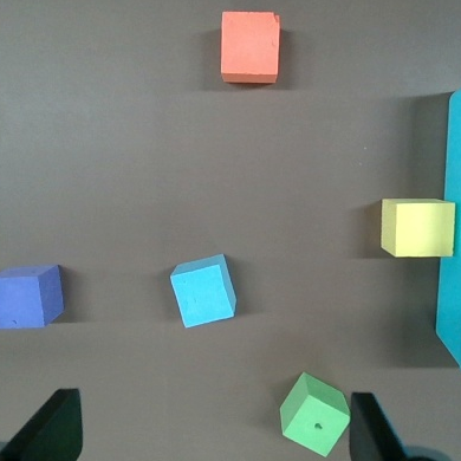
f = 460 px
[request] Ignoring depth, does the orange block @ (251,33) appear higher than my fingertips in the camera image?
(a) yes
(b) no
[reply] (a) yes
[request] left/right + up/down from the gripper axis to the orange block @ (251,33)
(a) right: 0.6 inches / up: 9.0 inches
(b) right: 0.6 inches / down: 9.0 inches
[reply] (a) right: 0.6 inches / up: 9.0 inches
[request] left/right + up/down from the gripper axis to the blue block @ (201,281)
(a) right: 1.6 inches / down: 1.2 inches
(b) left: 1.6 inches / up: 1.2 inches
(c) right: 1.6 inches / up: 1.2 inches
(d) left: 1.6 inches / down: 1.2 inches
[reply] (d) left: 1.6 inches / down: 1.2 inches
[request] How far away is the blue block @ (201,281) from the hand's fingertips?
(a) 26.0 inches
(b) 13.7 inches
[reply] (b) 13.7 inches
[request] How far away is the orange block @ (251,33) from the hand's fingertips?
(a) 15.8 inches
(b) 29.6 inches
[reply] (a) 15.8 inches
